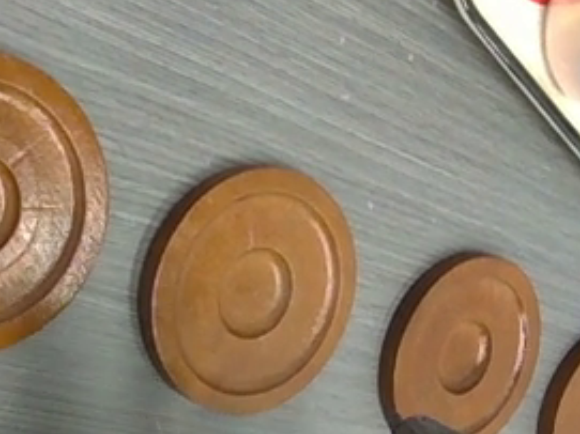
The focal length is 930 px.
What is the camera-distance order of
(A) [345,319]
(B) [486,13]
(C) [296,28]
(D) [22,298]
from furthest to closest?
1. (B) [486,13]
2. (A) [345,319]
3. (C) [296,28]
4. (D) [22,298]

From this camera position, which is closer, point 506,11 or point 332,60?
point 332,60

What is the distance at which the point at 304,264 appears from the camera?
0.420 metres

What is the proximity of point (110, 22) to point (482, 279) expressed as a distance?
243 millimetres

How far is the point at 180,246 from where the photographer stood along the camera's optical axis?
1.232ft

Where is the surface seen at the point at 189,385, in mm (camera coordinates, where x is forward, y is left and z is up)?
(387, 43, -72)

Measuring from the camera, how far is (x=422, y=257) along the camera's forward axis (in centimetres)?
48.0

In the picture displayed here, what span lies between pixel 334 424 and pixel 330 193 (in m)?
0.119

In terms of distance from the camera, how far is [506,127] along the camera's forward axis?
0.503 meters

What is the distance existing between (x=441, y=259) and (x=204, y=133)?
162 millimetres

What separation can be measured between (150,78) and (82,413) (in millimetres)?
138

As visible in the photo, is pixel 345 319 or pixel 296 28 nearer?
pixel 296 28

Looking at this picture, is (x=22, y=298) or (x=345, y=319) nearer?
(x=22, y=298)

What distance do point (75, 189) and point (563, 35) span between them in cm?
27.2

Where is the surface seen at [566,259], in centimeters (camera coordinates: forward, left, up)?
(55.4, -15.2, -2.6)

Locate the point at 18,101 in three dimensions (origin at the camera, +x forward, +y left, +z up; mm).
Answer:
(322, 97, 41)

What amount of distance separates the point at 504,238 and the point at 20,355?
27.8 centimetres

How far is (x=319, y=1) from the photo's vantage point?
0.413 meters

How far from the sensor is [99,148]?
1.133 ft

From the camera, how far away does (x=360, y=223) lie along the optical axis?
17.72 inches

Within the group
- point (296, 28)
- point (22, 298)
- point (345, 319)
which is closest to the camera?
point (22, 298)

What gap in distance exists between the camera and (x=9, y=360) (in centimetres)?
34.4

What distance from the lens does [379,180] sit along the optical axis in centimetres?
45.4
